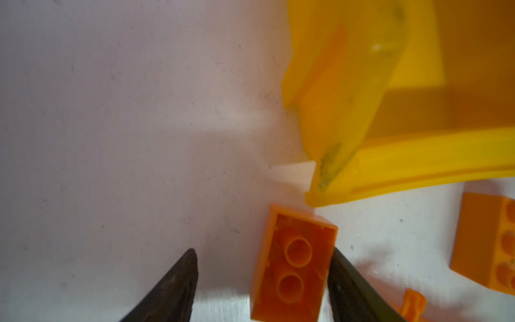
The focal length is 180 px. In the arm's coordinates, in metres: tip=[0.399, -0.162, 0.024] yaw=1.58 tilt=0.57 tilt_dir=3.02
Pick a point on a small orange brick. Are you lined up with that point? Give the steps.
Small orange brick: pixel (294, 267)
Spot straight below the gripper: (257, 262)
Gap right in the image ~ 0.017 m
Gap up in the image ~ 0.000 m
Image right, in the arm's axes = (cos(yaw), sin(yaw)) = (cos(1.58), sin(1.58)) = (-0.009, 1.000)
Image up, in the arm's axes = (-sin(yaw), cos(yaw)) = (-1.000, -0.009)
Move = gap right * image right + gap up * image up = 0.017 * (-0.009, 1.000) + 0.000 * (-1.000, -0.009) = (0.000, 0.017) m
Target = tip + move = (0.399, -0.162) + (0.000, 0.017) = (0.399, -0.145) m
Length of the move = sqrt(0.000**2 + 0.017**2) = 0.017 m
Lined up (within 0.02 m)? 0.017 < 0.02, so yes
